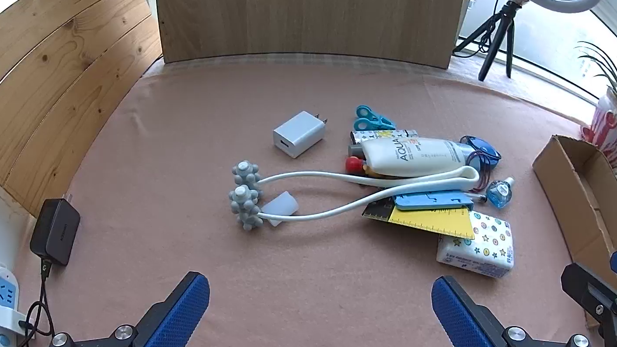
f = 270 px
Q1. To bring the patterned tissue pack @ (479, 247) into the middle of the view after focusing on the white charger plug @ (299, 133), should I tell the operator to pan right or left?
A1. right

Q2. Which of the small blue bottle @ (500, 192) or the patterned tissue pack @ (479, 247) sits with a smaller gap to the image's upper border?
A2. the small blue bottle

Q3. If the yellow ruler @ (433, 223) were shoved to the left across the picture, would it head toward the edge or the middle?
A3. the middle

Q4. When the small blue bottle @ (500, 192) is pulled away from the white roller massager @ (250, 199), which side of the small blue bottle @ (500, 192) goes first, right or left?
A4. right

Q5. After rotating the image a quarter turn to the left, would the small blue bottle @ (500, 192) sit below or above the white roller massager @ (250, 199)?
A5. above

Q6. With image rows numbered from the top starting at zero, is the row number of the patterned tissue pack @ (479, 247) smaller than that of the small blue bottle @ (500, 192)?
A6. no

